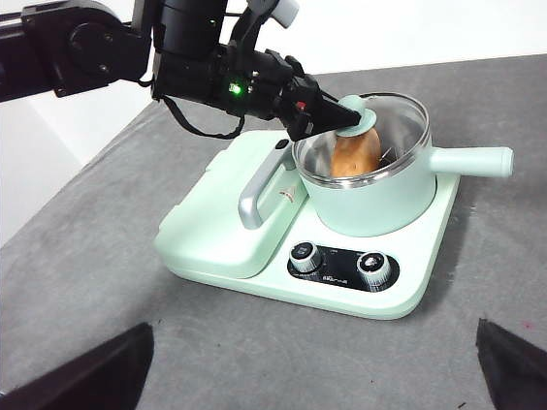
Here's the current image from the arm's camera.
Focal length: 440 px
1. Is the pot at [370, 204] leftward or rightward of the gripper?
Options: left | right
right
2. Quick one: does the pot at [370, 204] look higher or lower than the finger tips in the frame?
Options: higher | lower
higher
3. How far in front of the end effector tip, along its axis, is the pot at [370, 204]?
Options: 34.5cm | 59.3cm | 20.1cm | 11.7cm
34.5cm
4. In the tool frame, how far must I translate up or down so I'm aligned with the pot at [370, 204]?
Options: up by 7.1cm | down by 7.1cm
down by 7.1cm
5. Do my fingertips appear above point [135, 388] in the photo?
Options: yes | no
yes
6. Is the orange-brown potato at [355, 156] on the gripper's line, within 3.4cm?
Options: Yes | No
No
